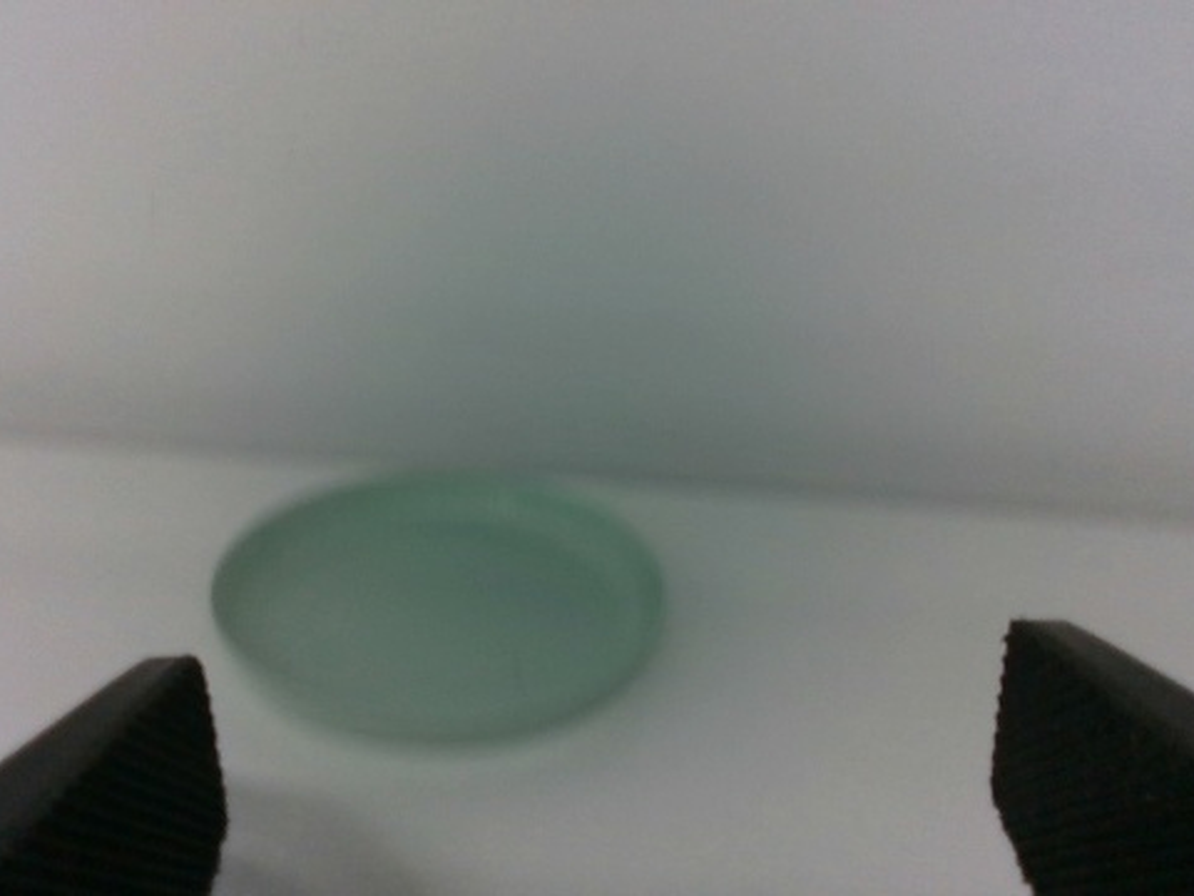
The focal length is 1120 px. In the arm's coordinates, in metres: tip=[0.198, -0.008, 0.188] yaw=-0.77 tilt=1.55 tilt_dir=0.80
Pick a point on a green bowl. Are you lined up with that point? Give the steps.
Green bowl: at (441, 606)
Where the gripper would land if it went straight down: below the picture
Gap right in the picture ≈ -0.046 m
Gap up in the picture ≈ 0.327 m
Picture right, in the arm's axes = (cos(yaw), sin(yaw)) = (cos(-0.77), sin(-0.77)) = (0.718, -0.696)
Picture up, in the arm's axes = (-sin(yaw), cos(yaw)) = (0.696, 0.718)
Move = gap right × picture right + gap up × picture up = -0.046 × (0.718, -0.696) + 0.327 × (0.696, 0.718) = (0.195, 0.267) m
Target = tip + move = (0.198, -0.008) + (0.195, 0.267) = (0.393, 0.259) m
Distance to move = √(0.195² + 0.267²) = 0.331 m
Lined up (within 0.02 m)? 0.331 ≥ 0.02, so no
